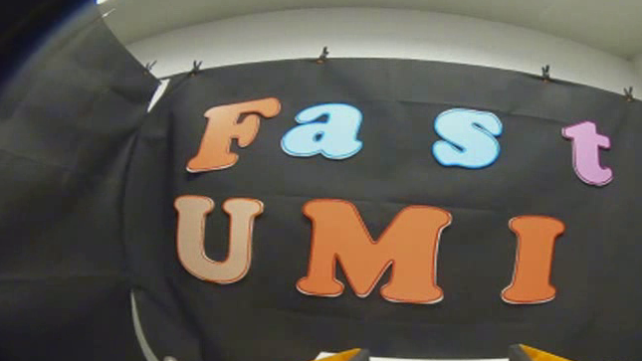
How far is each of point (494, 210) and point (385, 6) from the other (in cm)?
175.2

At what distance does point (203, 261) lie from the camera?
0.91 meters

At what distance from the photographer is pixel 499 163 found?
0.74 m

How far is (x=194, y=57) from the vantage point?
194.3cm

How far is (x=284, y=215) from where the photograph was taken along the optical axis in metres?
0.86

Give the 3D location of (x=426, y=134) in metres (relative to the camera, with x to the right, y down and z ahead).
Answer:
(0.278, -0.146, 0.824)

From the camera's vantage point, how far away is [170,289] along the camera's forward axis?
0.94 m

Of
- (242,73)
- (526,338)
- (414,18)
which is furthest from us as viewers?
(414,18)

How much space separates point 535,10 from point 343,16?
1204mm

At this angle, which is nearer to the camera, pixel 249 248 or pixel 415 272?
pixel 415 272

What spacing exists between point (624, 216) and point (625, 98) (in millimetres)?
468

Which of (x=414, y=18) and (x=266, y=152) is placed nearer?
(x=266, y=152)

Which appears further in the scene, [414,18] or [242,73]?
[414,18]

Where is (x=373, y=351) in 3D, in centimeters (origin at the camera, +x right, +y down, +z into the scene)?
(10.8, 49.8, 70.6)

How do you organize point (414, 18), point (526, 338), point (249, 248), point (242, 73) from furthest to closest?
point (414, 18)
point (242, 73)
point (249, 248)
point (526, 338)

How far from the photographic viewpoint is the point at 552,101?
0.75 m

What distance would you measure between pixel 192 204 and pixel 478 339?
0.94 metres

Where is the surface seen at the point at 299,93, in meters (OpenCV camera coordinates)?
(-0.084, -0.311, 0.991)

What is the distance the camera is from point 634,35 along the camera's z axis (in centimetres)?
113.1

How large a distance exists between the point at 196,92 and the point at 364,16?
1.18 metres

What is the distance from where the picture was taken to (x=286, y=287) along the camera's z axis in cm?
80.9

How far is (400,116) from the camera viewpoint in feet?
2.84

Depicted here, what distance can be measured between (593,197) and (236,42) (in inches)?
83.75
